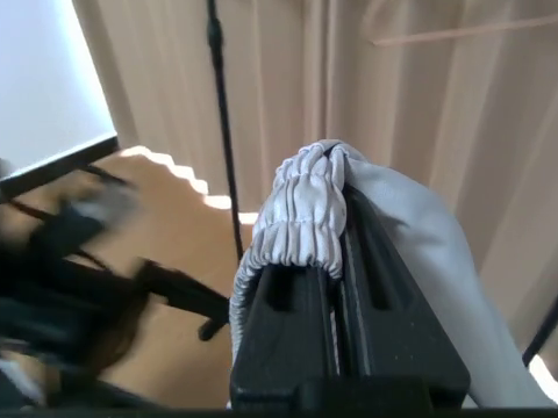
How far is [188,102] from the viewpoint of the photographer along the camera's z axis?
1277 mm

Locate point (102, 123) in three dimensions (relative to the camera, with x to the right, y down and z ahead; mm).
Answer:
(-904, -441, 1995)

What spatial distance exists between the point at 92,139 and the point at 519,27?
6.383 ft

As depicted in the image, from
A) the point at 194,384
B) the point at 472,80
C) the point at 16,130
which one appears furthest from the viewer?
the point at 16,130

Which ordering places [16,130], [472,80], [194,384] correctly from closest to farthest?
[472,80] → [194,384] → [16,130]

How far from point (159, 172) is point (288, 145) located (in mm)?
748

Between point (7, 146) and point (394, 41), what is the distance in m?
1.81

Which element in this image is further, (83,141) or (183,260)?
(83,141)

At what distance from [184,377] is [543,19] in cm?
111.3

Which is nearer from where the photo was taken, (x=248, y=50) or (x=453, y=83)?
(x=453, y=83)

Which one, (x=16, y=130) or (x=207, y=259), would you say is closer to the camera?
(x=207, y=259)

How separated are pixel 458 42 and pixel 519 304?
2.211 feet

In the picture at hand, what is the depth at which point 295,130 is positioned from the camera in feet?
3.47

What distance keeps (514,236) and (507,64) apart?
1.297 ft

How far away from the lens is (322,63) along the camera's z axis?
2.953 feet

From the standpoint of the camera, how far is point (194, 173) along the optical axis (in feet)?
4.95

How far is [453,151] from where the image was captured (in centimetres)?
82.9

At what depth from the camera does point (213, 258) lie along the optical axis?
1296 millimetres

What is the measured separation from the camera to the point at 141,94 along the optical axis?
4.661 feet

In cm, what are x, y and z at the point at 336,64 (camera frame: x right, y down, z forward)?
(13.6, -33.5, 86.9)

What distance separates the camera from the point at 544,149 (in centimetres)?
71.3

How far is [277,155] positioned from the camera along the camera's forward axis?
1152mm

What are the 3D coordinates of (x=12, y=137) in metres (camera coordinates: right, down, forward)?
(-1.225, -0.330, 1.790)
